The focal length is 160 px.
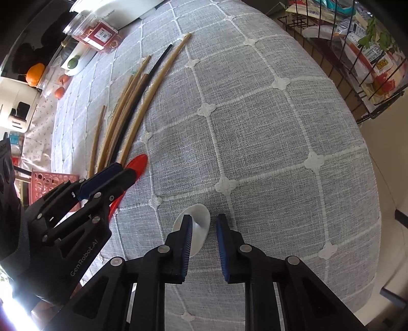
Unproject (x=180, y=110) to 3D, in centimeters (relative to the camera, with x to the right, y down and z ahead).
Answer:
(-2.4, -6.7, 14.2)

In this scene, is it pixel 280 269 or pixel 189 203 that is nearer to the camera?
pixel 280 269

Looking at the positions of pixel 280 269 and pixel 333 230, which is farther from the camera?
pixel 333 230

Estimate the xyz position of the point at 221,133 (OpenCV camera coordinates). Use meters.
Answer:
(0.013, -0.038, 0.125)

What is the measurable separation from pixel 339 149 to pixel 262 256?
9.8 cm

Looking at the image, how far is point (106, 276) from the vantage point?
0.049 meters

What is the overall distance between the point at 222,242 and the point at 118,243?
0.517 feet

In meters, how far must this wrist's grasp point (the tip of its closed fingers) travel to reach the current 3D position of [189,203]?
0.022

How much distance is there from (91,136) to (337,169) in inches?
12.37

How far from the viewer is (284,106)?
104 mm

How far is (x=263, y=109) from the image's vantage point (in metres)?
0.111

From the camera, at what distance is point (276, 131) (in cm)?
10.7

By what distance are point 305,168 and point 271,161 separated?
2.7 centimetres

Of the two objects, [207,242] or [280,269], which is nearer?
[280,269]

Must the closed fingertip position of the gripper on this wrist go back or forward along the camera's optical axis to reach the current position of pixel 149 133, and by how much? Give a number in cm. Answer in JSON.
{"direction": "forward", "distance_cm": 2.5}

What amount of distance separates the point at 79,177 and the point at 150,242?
19.4 centimetres

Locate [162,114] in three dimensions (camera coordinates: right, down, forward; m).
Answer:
(-0.044, -0.068, 0.150)

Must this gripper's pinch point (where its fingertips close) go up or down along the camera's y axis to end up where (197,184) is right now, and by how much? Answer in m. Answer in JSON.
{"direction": "up", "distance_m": 0.033}

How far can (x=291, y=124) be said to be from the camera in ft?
0.334

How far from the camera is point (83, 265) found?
0.202ft

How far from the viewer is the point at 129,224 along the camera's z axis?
0.161 meters

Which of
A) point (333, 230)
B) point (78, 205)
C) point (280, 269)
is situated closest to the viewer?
point (280, 269)

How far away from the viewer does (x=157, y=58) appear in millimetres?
161

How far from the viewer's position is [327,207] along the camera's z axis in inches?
3.50

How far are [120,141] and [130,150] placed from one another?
2.4cm

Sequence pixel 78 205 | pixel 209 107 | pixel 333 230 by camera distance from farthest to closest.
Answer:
pixel 78 205
pixel 209 107
pixel 333 230

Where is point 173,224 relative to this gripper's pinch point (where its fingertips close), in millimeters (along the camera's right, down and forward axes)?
(-31, 5, 9)
